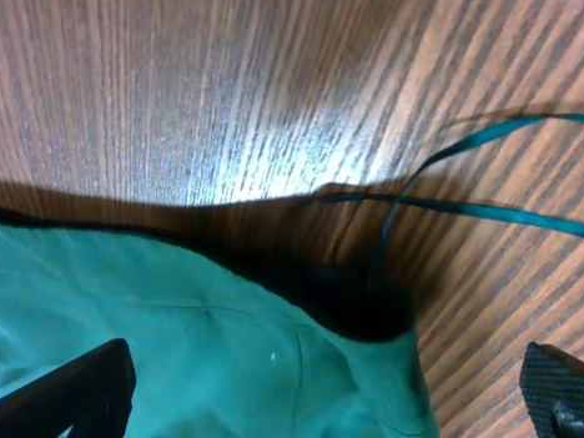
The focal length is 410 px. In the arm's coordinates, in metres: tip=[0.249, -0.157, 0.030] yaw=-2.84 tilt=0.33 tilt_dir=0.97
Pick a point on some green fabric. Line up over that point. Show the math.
Green fabric: pixel (247, 371)
Going straight down, the gripper lands at: (371, 246)
Error right in the image ~ -0.051 m
Error up in the image ~ -0.081 m
Image right, in the arm's axes = (cos(yaw), sin(yaw)) = (cos(-2.84), sin(-2.84)) = (-0.955, -0.297)
Image up, in the arm's axes = (-sin(yaw), cos(yaw)) = (0.297, -0.955)
Move = error right * image right + error up * image up = -0.051 * (-0.955, -0.297) + (-0.081) * (0.297, -0.955) = (0.025, 0.093) m
New position = tip + move = (0.249, -0.157) + (0.025, 0.093) = (0.274, -0.064) m
Length of the move = sqrt(0.025**2 + 0.093**2) = 0.096 m
Lined up already (within 0.02 m)? 0.096 >= 0.02, so no
